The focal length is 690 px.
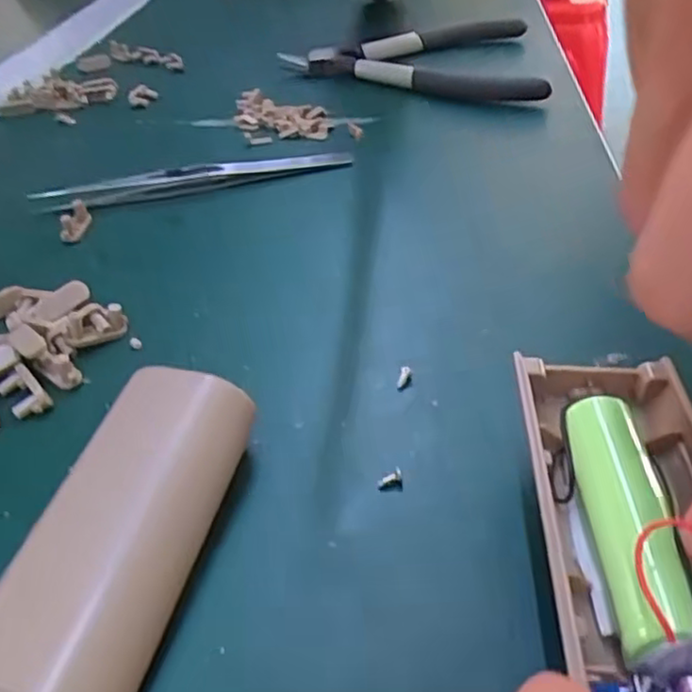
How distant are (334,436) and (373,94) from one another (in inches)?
9.64

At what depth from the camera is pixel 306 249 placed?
0.25 meters

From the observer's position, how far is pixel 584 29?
4.432ft

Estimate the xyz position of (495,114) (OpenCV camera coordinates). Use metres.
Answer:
(0.074, -0.114, 0.342)

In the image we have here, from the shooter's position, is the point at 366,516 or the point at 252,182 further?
the point at 252,182

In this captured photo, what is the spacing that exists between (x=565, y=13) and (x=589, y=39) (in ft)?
0.27

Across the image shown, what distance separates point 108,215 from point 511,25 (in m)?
0.27

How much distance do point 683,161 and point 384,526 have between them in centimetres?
9.5

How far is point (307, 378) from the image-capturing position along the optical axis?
0.644ft

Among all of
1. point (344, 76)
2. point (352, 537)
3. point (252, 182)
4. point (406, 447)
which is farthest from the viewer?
point (344, 76)

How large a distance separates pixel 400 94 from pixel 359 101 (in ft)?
0.07

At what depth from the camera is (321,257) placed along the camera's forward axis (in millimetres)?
245

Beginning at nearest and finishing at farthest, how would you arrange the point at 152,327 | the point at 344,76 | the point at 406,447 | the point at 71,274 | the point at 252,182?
the point at 406,447
the point at 152,327
the point at 71,274
the point at 252,182
the point at 344,76

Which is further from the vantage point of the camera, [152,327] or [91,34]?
[91,34]

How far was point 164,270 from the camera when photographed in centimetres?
24.1

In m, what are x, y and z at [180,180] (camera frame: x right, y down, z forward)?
(-0.066, -0.066, 0.277)

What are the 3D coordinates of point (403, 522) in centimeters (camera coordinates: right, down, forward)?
(1.3, 4.0, 15.5)

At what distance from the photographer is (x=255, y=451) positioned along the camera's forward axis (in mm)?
174

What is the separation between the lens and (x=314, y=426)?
0.18m

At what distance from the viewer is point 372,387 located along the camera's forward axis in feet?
0.63

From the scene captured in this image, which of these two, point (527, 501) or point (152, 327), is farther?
point (152, 327)

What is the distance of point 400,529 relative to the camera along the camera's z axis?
154 mm
